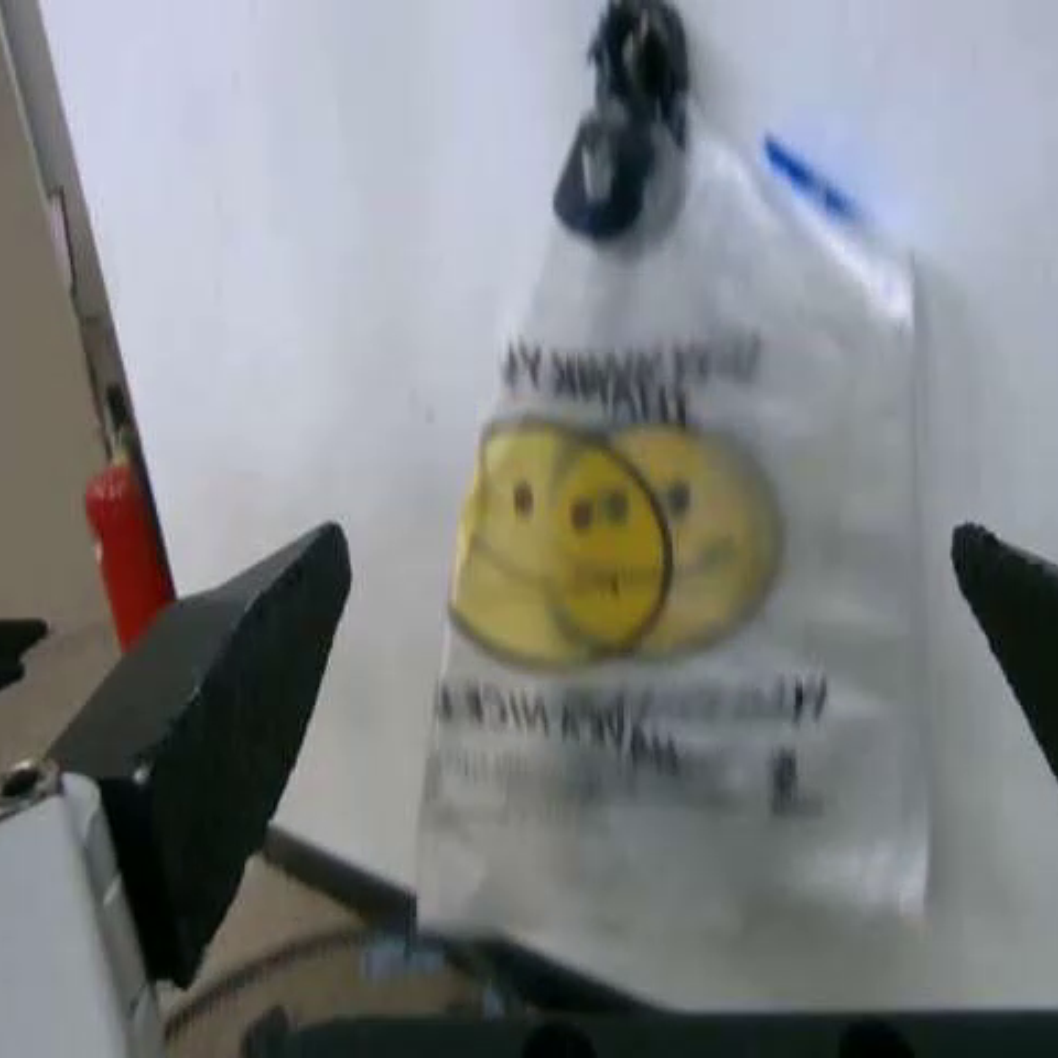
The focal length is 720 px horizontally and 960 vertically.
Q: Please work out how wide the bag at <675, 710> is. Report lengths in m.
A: 0.259 metres.
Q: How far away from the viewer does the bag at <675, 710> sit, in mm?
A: 449 millimetres.
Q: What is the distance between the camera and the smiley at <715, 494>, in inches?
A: 17.1 inches.
